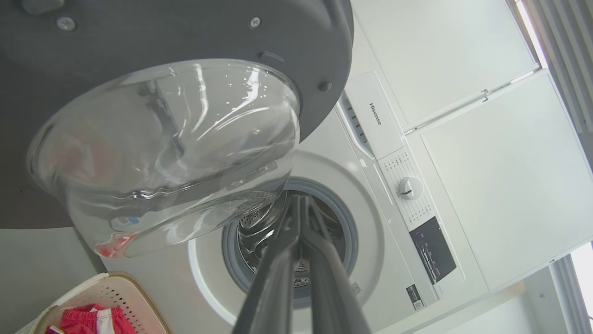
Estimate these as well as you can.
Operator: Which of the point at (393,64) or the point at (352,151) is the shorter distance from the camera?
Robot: the point at (352,151)
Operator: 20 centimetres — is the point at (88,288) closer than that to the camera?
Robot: no
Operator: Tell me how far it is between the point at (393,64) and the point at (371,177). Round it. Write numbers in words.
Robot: fifty-seven centimetres
